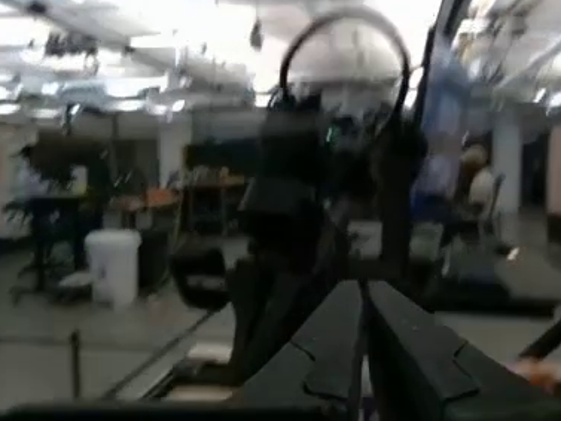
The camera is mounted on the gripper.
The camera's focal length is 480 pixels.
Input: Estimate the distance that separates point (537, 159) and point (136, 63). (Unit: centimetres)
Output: 429.9
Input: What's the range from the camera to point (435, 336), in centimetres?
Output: 7.4
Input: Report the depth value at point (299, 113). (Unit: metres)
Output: 0.412
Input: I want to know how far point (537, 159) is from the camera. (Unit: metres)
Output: 4.643
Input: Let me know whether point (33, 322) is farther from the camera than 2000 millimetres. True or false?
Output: true
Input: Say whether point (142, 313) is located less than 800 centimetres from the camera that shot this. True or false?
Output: true
